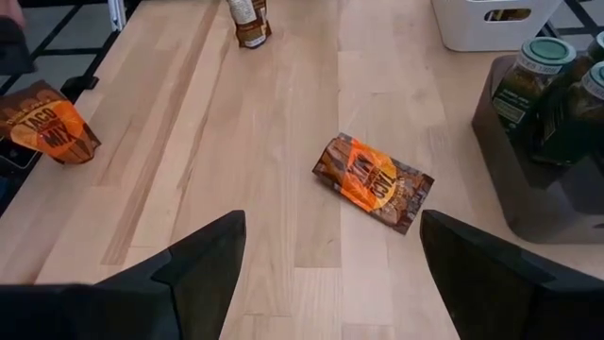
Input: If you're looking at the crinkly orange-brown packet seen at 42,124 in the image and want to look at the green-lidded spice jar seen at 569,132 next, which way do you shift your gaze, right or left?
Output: right
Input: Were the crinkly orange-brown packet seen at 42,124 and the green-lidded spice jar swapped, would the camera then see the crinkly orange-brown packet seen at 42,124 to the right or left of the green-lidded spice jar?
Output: right
